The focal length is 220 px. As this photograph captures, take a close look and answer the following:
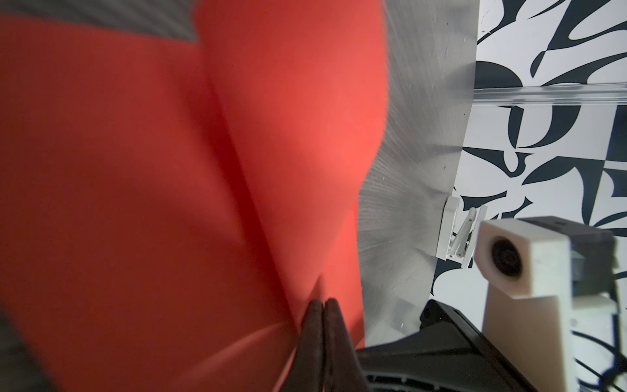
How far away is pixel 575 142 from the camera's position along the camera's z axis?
558 mm

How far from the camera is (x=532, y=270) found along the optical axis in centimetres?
9.7

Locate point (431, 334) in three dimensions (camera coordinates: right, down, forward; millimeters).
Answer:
(66, 81, 130)

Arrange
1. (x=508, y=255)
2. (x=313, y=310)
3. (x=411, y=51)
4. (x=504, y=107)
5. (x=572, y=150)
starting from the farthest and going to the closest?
(x=504, y=107), (x=572, y=150), (x=411, y=51), (x=508, y=255), (x=313, y=310)

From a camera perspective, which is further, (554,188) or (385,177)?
(554,188)

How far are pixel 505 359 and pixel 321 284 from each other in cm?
11.4

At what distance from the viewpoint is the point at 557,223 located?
0.113 metres

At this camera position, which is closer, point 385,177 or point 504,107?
point 385,177

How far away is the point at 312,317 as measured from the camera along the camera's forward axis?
79 mm

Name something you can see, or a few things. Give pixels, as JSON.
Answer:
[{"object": "paper", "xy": [170, 170]}]

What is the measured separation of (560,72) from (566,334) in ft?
2.327

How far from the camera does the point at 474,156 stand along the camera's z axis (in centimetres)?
66.9

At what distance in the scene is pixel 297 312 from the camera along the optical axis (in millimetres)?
86

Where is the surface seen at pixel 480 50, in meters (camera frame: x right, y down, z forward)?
(0.378, -0.302, 0.516)

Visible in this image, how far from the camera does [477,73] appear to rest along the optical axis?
0.591m

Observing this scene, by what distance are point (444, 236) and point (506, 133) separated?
0.368 metres

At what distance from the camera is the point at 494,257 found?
11.7 centimetres
